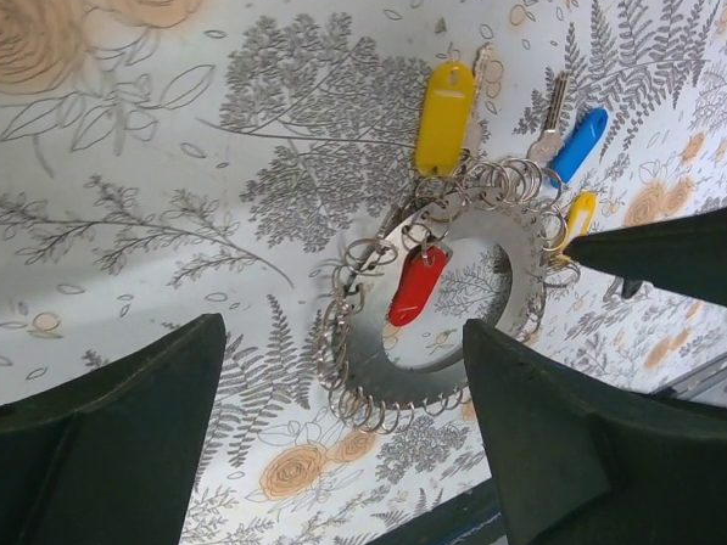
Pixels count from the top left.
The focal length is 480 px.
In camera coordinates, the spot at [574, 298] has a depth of 13.6 inches.
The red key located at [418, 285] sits 9.3 inches from the camera.
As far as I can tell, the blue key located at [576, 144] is 10.2 inches from the camera.
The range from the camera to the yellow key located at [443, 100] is 7.8 inches.
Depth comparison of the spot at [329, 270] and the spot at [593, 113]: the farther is the spot at [593, 113].
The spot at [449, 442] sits 13.6 inches from the camera.
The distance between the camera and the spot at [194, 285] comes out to 7.1 inches.
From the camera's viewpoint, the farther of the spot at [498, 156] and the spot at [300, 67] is the spot at [498, 156].
